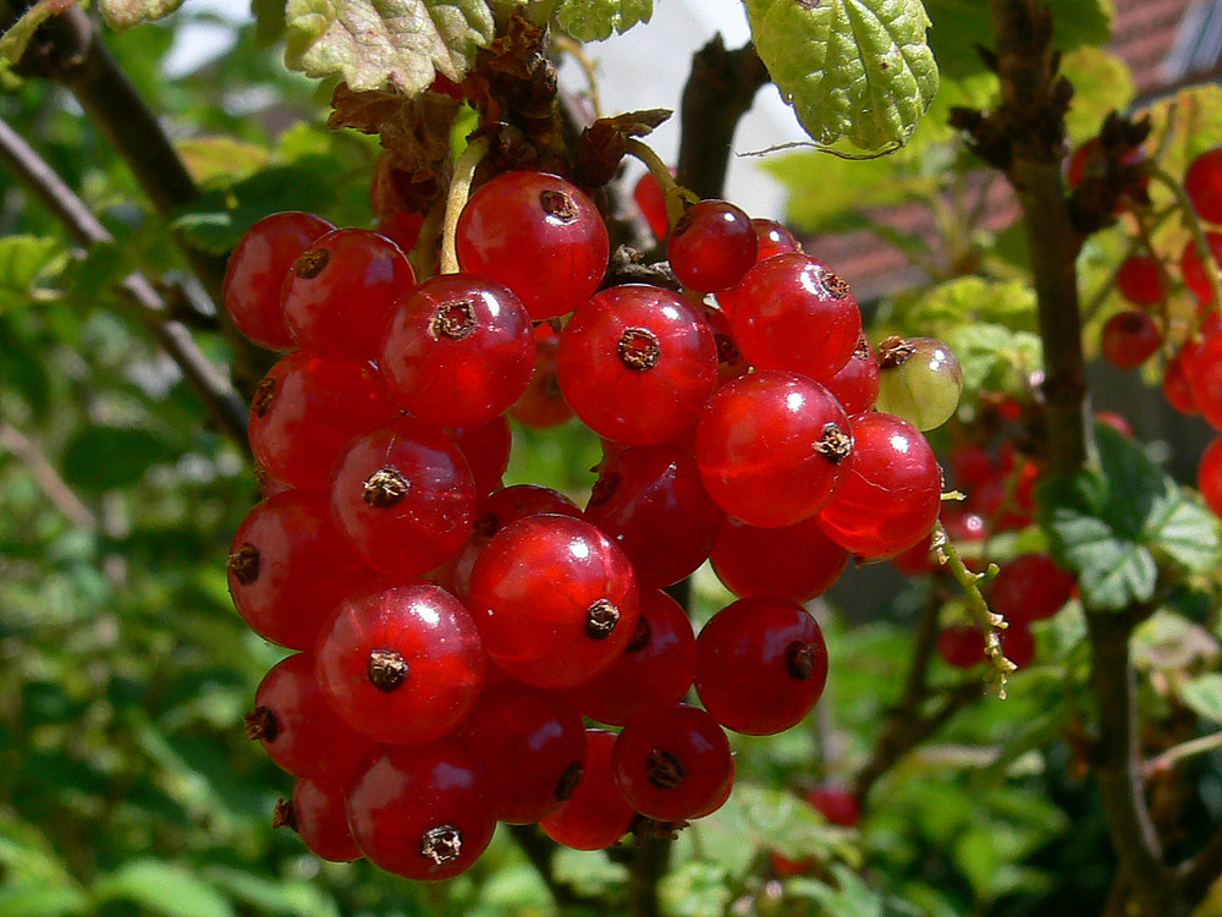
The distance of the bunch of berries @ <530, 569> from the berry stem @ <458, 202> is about 2 cm.
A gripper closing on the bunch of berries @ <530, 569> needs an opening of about 4 cm.
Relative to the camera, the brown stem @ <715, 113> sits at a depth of 13 cm.
